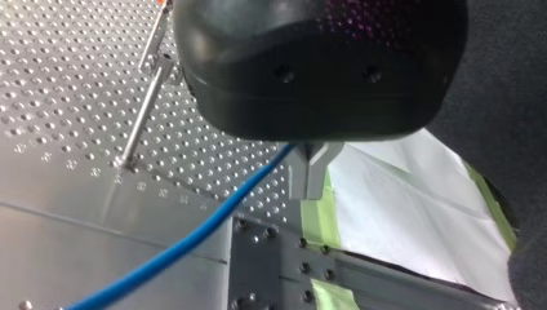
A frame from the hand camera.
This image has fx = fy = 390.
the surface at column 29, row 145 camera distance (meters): 0.330
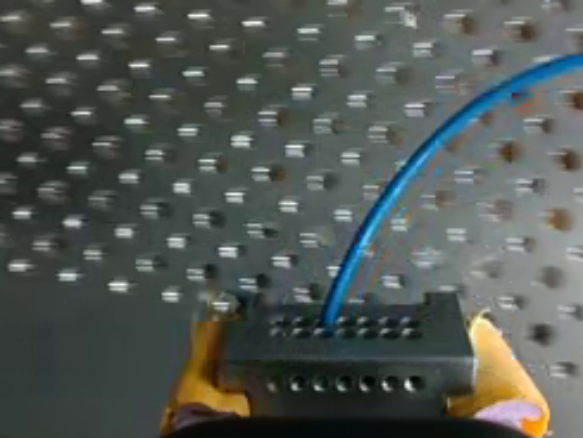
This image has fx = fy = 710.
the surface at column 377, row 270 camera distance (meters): 0.249
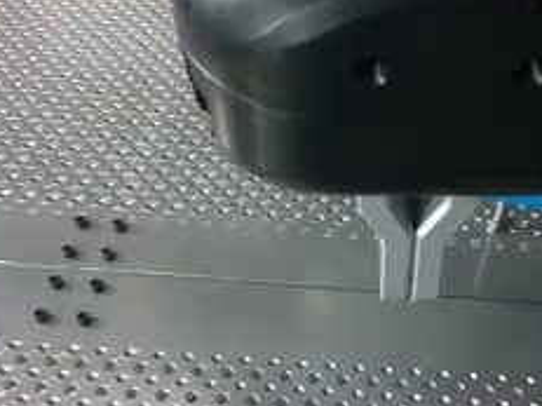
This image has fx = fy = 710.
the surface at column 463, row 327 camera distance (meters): 0.509
